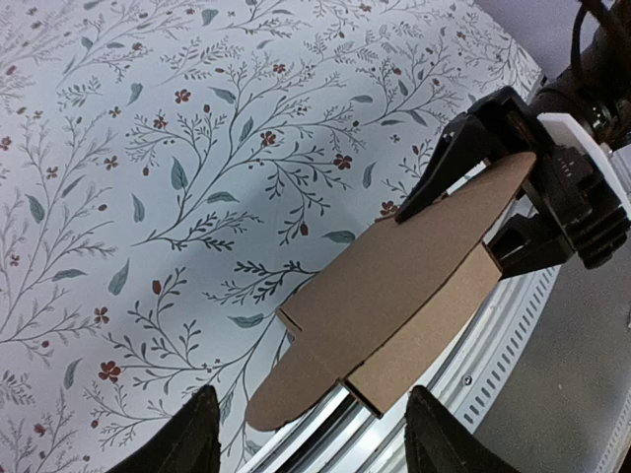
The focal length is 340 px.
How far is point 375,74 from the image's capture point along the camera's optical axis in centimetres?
35.5

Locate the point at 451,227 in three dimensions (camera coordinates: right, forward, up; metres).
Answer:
(0.057, 0.131, 0.002)

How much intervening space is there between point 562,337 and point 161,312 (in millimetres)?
459

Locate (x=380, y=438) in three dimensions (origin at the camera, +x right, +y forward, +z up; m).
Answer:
(0.061, 0.260, -0.186)

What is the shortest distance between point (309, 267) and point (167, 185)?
0.141 meters

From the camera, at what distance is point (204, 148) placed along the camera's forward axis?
285 millimetres

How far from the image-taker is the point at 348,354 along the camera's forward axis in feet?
0.347

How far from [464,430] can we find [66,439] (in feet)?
1.000

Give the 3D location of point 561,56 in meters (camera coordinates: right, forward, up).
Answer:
(0.464, 0.449, 0.326)

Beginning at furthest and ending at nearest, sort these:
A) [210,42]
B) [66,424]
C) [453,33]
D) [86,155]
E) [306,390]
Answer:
[453,33] > [210,42] > [86,155] > [66,424] > [306,390]

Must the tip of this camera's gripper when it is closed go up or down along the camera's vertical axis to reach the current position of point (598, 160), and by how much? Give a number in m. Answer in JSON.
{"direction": "up", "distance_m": 0.077}

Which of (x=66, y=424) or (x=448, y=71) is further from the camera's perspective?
(x=448, y=71)

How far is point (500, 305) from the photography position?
321mm

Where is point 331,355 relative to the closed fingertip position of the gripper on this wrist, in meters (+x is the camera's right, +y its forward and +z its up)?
(0.007, 0.022, 0.008)

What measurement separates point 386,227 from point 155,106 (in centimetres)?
23.9

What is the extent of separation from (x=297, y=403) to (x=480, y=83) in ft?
1.548

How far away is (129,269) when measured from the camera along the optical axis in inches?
9.66

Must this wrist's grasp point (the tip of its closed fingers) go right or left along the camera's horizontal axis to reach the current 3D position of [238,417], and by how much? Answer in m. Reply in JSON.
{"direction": "left", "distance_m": 0.060}

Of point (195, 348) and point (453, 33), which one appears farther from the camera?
point (453, 33)

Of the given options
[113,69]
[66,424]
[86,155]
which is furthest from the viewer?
[113,69]

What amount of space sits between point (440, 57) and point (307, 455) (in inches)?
19.23

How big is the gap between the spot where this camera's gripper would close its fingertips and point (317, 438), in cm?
20.0

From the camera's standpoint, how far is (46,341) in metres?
0.211

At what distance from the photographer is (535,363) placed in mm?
318

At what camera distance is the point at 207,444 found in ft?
0.259

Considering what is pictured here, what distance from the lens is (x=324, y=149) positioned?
0.313 m

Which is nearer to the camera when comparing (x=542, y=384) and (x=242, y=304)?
(x=242, y=304)
